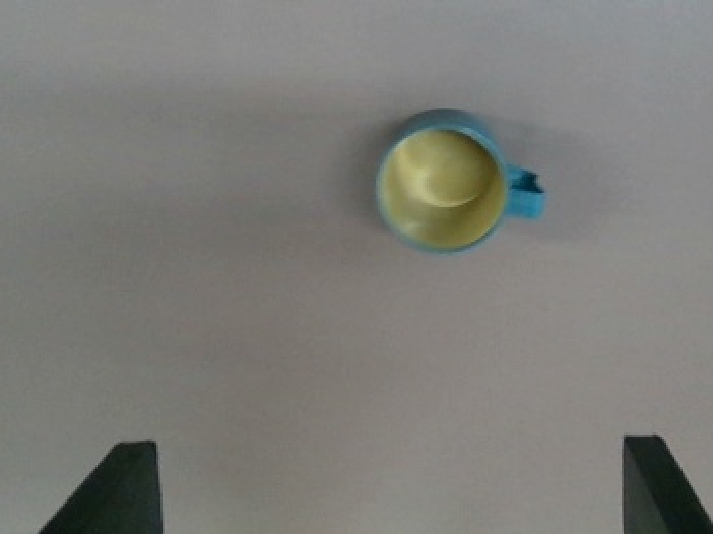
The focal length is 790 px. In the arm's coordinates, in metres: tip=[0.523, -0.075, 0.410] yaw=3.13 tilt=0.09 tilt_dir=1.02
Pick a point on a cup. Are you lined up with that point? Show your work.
Cup: pixel (449, 187)
Spot straight below the gripper: (450, 138)
Offset right in the picture ~ -0.001 m
Offset up in the picture ~ -0.036 m
Picture right, in the arm's axes = (cos(yaw), sin(yaw)) = (cos(3.13), sin(3.13)) = (-1.000, 0.012)
Picture up, in the arm's axes = (-sin(yaw), cos(yaw)) = (-0.012, -1.000)
Move = offset right * picture right + offset up * picture up = -0.001 * (-1.000, 0.012) + (-0.036) * (-0.012, -1.000) = (0.001, 0.036) m
Target = tip + move = (0.523, -0.075) + (0.001, 0.036) = (0.524, -0.039) m
Distance to move = sqrt(0.001**2 + 0.036**2) = 0.036 m
Lined up (within 0.02 m)? 0.036 >= 0.02, so no
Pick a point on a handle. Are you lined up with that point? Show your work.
Handle: pixel (527, 197)
Spot straight below the gripper: (450, 138)
Offset right in the picture ~ 0.051 m
Offset up in the picture ~ -0.030 m
Picture right, in the arm's axes = (cos(yaw), sin(yaw)) = (cos(3.13), sin(3.13)) = (-1.000, 0.012)
Picture up, in the arm's axes = (-sin(yaw), cos(yaw)) = (-0.012, -1.000)
Move = offset right * picture right + offset up * picture up = 0.051 * (-1.000, 0.012) + (-0.030) * (-0.012, -1.000) = (-0.051, 0.031) m
Target = tip + move = (0.523, -0.075) + (-0.051, 0.031) = (0.472, -0.044) m
Distance to move = sqrt((-0.051)**2 + 0.031**2) = 0.060 m
Lined up (within 0.02 m)? 0.060 >= 0.02, so no
